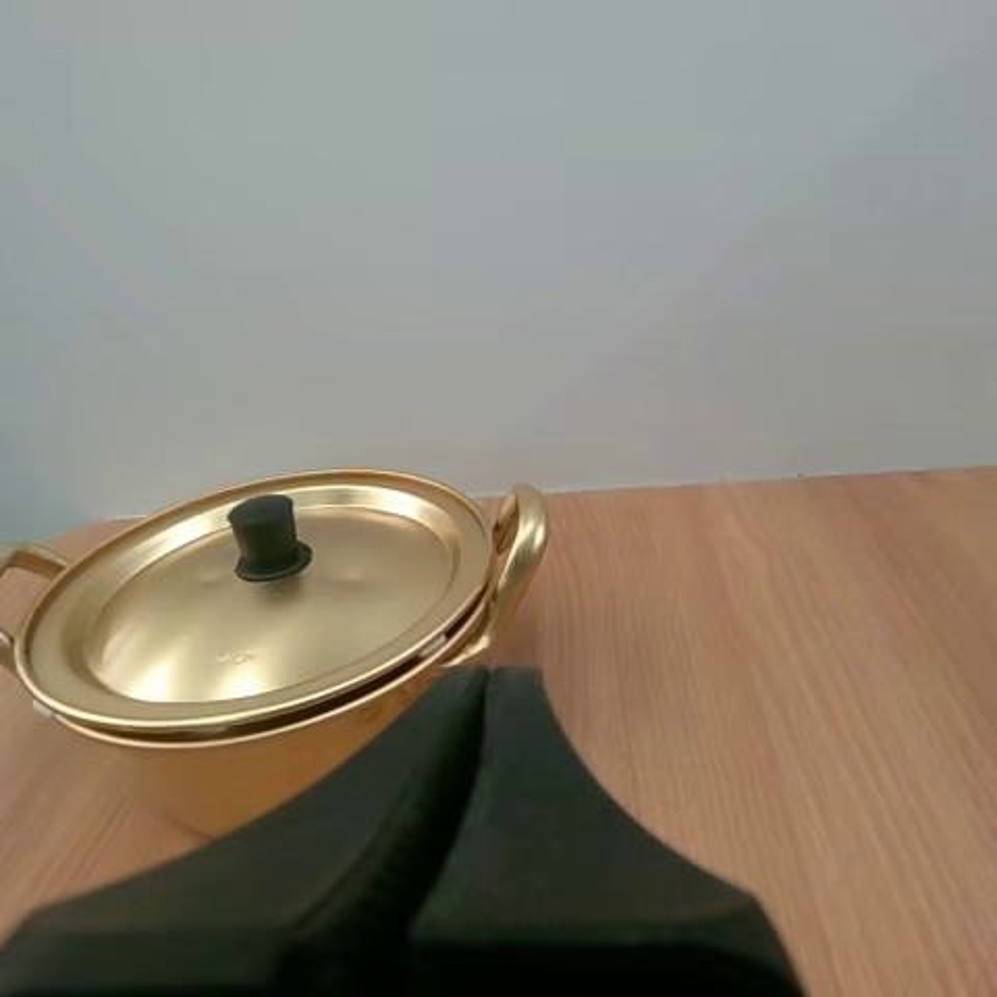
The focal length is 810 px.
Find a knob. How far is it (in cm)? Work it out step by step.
Location: (271, 539)
Endpoints: (262, 495), (275, 579)
Apparent size = √((275 - 262)² + (579 - 495)²) = 85 px
Physical size ≈ 3.2 cm
Depth = focal length × physical size / apparent size = 810 × 3.2 / 85 = 30.5 cm
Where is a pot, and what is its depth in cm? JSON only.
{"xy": [150, 752], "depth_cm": 23.6}
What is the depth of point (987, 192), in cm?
42.1
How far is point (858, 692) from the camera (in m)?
0.326
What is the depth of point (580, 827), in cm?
7.1
